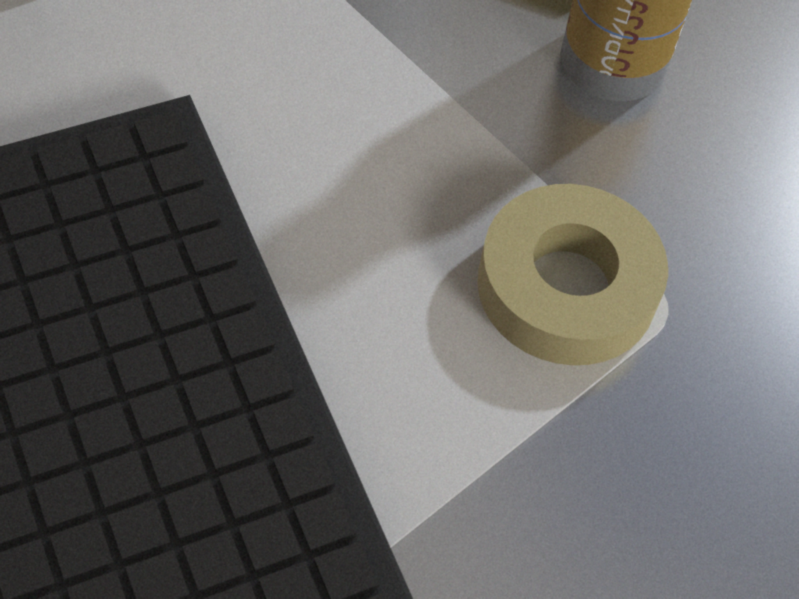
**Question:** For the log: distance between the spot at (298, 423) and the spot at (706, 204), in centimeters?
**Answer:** Around 19.6 cm, point to point.

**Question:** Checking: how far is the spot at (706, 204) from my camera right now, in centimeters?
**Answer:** 57.6 cm.

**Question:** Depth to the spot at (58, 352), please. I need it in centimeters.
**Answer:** I'd say 49.7 cm.

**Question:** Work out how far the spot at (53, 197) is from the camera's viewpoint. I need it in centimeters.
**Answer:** 53.4 cm or so.

